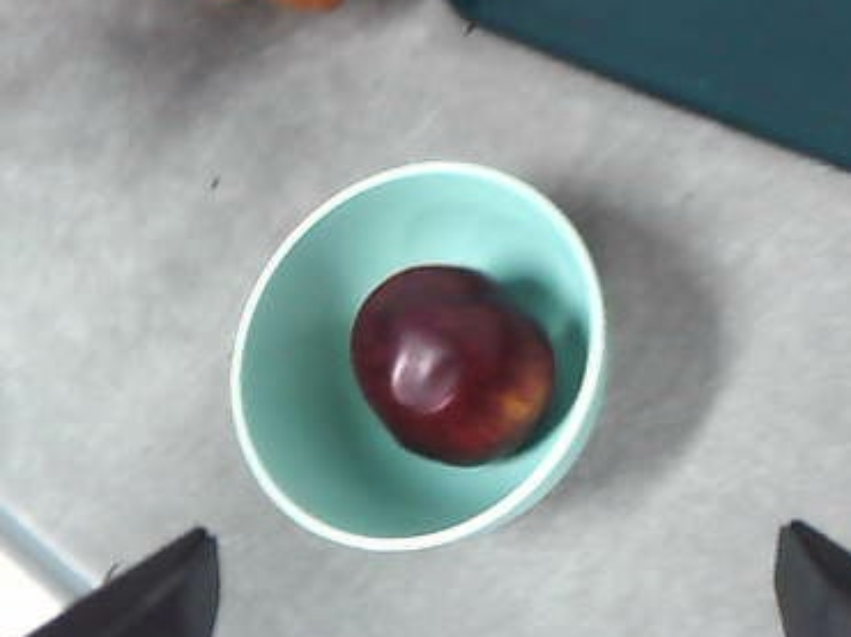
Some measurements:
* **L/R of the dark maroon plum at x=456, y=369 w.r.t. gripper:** Left.
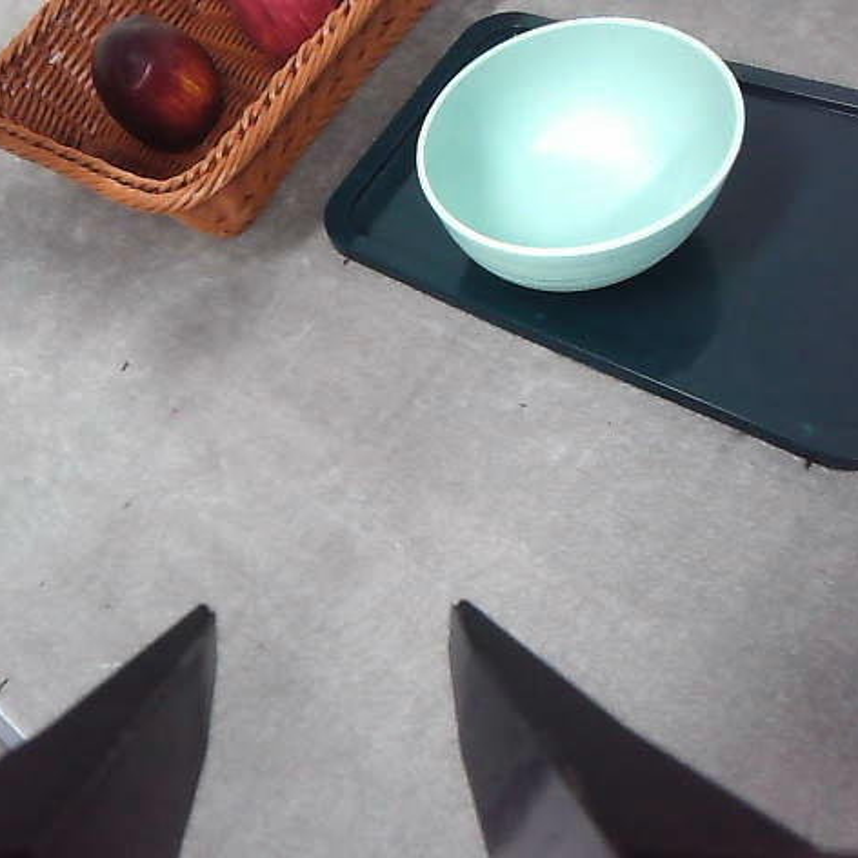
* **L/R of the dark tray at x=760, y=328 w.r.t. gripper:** Right.
